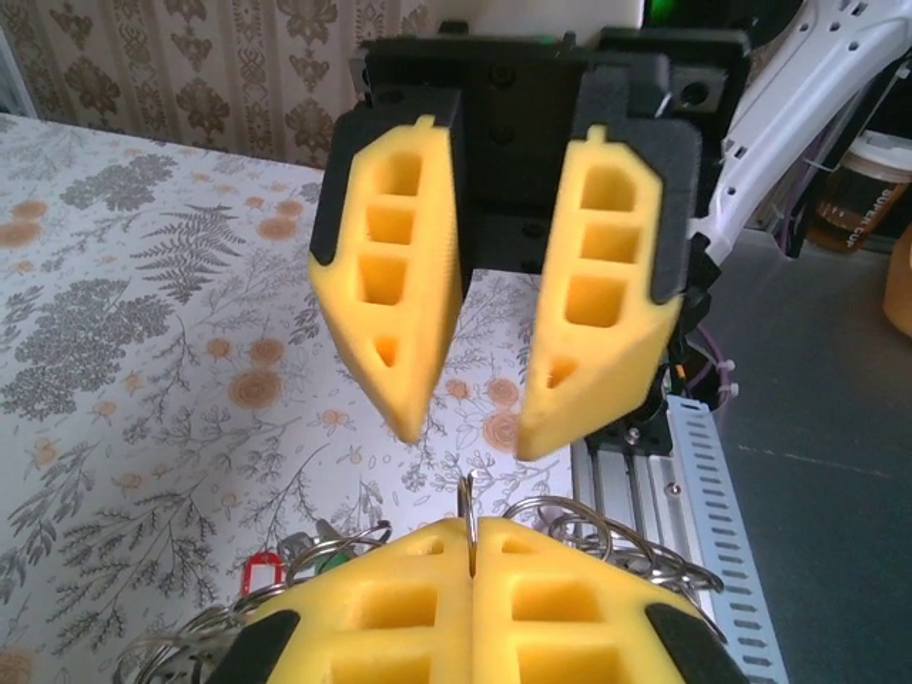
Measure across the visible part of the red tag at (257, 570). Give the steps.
True size ~ 2.4 cm
Endpoints: (243, 576), (281, 562)
Size in pixels = sqrt((281 - 243)**2 + (576 - 562)**2) = 40 px
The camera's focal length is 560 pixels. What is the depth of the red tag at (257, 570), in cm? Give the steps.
Distance = focal length * true size / size in pixels = 560 * 2.4 / 40 = 33.6 cm
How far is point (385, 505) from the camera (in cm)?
38.8
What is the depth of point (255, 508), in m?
0.372
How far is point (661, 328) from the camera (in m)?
0.102
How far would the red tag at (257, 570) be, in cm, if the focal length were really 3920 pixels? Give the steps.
Distance = focal length * true size / size in pixels = 3920 * 2.4 / 40 = 235.2 cm
